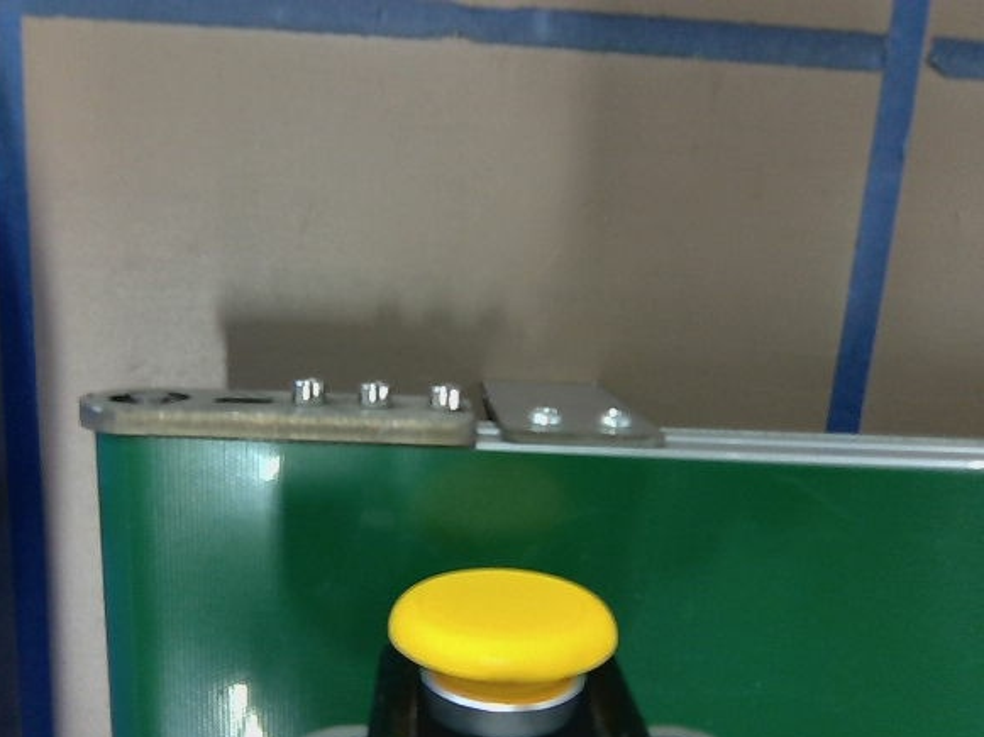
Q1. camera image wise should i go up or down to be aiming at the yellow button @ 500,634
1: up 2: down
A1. 1

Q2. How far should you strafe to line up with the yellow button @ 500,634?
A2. 3 millimeters to the left

